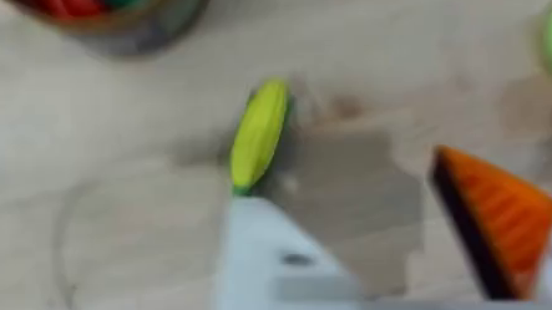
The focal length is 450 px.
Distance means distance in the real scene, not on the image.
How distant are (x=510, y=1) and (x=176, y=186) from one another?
308mm

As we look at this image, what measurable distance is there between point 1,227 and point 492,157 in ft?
1.289

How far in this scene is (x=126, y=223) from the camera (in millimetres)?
360

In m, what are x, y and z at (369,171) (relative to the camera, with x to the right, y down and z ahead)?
(0.075, 0.013, 0.362)

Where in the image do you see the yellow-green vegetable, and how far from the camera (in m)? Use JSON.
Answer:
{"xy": [258, 133], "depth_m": 0.332}

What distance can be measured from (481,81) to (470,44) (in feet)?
0.104

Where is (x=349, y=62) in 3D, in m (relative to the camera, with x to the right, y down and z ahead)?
(0.059, -0.074, 0.363)

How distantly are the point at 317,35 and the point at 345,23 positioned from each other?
25 mm

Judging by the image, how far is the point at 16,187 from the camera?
35.9cm

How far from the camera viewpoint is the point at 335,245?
1.183 feet

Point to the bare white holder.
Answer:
[264, 270]

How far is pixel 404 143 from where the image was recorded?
363mm

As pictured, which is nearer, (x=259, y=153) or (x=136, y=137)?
(x=259, y=153)

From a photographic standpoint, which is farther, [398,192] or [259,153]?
[398,192]

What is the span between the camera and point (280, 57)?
0.362m

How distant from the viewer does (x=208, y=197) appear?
36.1cm

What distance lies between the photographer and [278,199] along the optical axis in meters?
0.361

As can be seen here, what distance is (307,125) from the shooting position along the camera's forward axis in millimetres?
362
